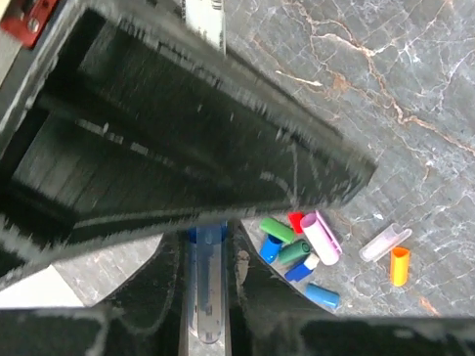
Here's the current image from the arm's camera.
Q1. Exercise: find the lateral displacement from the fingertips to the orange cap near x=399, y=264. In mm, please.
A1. About 142 millimeters right, I think.

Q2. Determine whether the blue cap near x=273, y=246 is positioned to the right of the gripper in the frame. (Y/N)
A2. Y

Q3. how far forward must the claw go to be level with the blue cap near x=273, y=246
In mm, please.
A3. About 106 millimeters.

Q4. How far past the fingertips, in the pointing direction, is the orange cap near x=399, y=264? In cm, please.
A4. Roughly 6.7 centimeters ahead of the tips.

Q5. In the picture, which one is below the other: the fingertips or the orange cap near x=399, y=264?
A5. In the picture, the orange cap near x=399, y=264 is below the fingertips.

